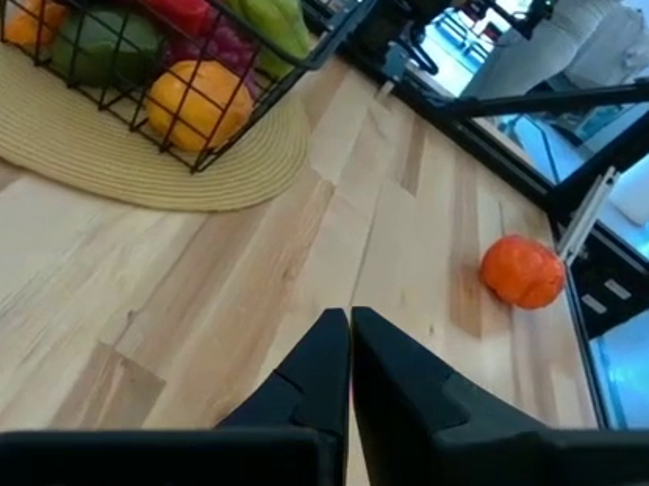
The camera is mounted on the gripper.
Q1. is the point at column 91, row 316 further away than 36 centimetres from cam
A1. No.

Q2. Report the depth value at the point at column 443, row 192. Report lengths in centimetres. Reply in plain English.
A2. The point at column 443, row 192 is at a depth of 60.1 centimetres.

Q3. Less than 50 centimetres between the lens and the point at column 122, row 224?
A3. Yes.

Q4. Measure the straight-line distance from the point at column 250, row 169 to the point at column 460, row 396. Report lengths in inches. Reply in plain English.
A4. The actual distance between the point at column 250, row 169 and the point at column 460, row 396 is close to 14.1 inches.

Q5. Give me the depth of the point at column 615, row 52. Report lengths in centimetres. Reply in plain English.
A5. The point at column 615, row 52 appears at a camera distance of 288.7 centimetres.

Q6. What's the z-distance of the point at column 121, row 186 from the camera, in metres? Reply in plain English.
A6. From where the picture was taken, the point at column 121, row 186 is about 0.317 metres away.

